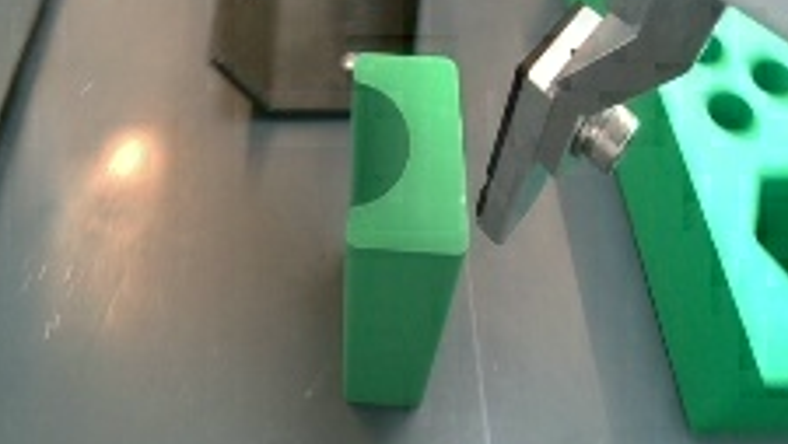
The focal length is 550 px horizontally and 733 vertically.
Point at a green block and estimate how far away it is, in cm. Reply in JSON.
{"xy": [408, 225], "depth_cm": 15.9}
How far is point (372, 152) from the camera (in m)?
0.204
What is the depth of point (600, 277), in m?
0.264
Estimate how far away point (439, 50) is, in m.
0.333
